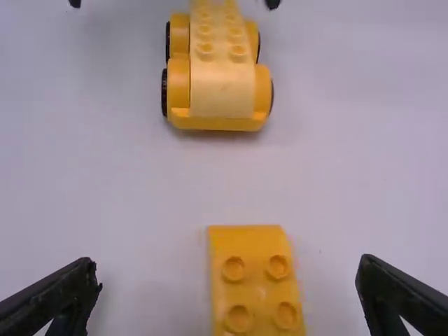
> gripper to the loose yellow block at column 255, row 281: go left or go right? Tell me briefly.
The loose yellow block at column 255, row 281? right.
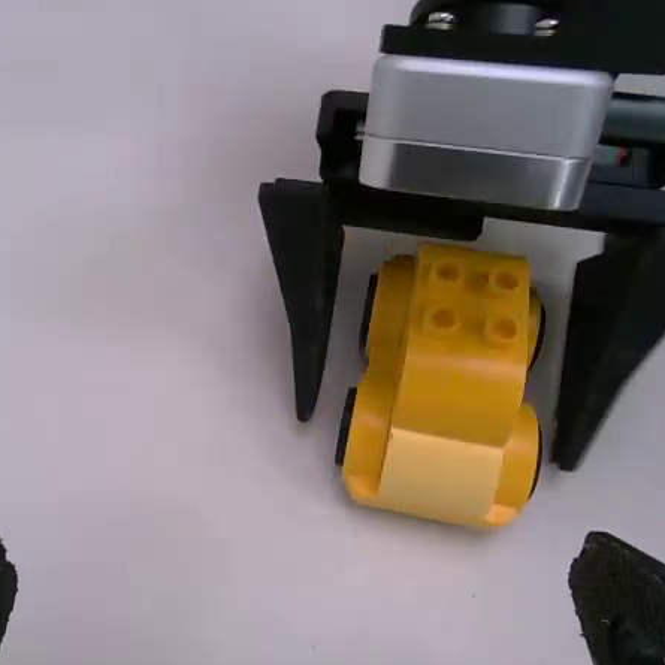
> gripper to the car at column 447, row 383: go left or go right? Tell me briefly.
The car at column 447, row 383? right.
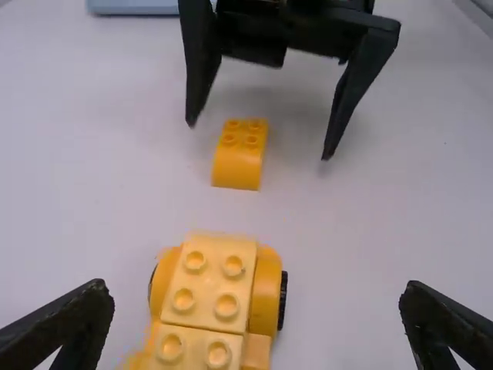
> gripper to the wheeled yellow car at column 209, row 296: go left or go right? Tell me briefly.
The wheeled yellow car at column 209, row 296? left.
